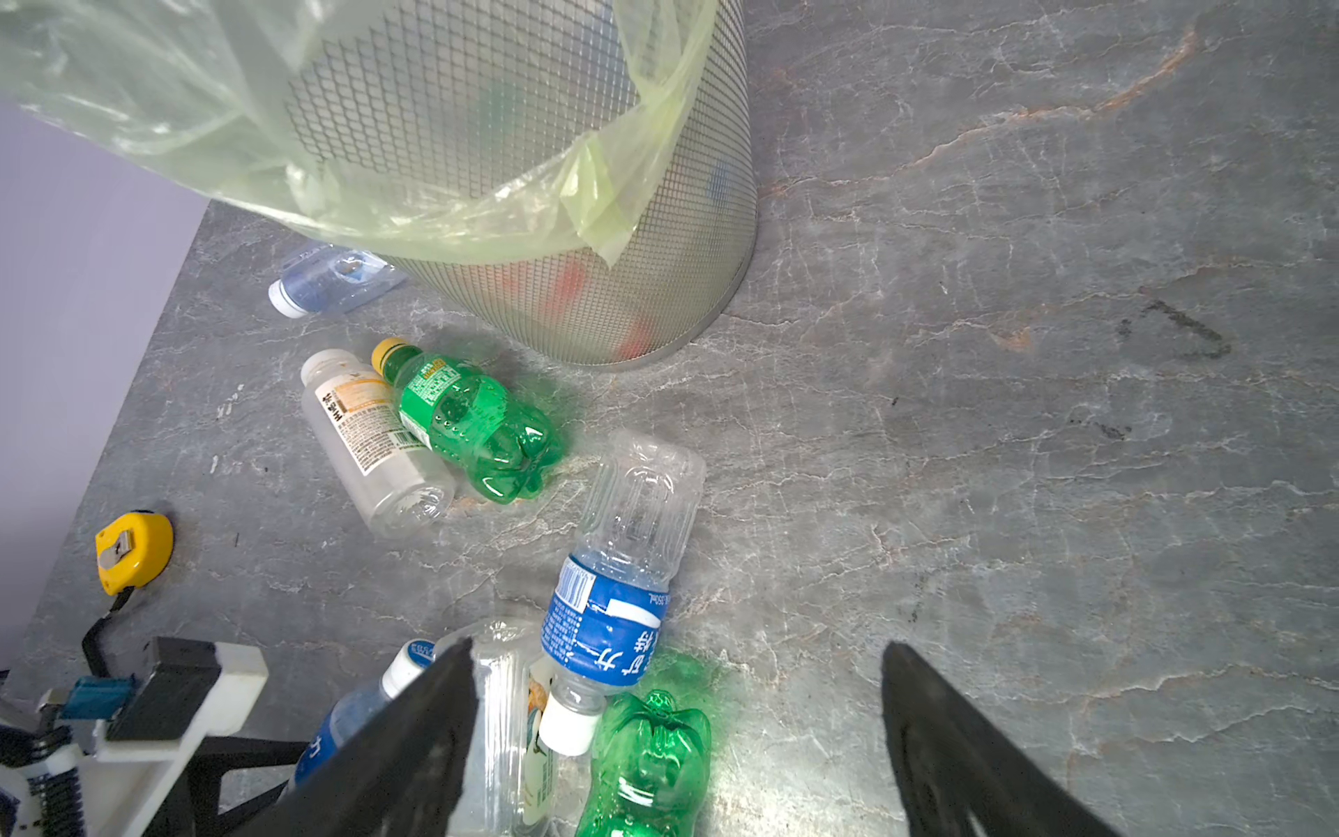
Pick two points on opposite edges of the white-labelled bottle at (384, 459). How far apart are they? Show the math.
True span ≈ 15.6 cm
Endpoints: (317, 352), (425, 524)
Span in the image = sqrt((425 - 317)^2 + (524 - 352)^2) = 203 px
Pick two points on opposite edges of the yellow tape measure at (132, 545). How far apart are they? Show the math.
True span ≈ 6.0 cm
Endpoints: (123, 515), (145, 584)
Span in the image = sqrt((145 - 123)^2 + (584 - 515)^2) = 72 px
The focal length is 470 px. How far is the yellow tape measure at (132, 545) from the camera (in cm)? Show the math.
Distance = focal length * true span / span in the image = 470 * 6.0 / 72 = 39.2 cm
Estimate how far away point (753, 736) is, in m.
0.264
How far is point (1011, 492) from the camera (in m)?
0.261
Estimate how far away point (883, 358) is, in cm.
29.7
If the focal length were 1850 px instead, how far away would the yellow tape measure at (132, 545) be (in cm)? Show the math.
Distance = focal length * true span / span in the image = 1850 * 6.0 / 72 = 154.2 cm
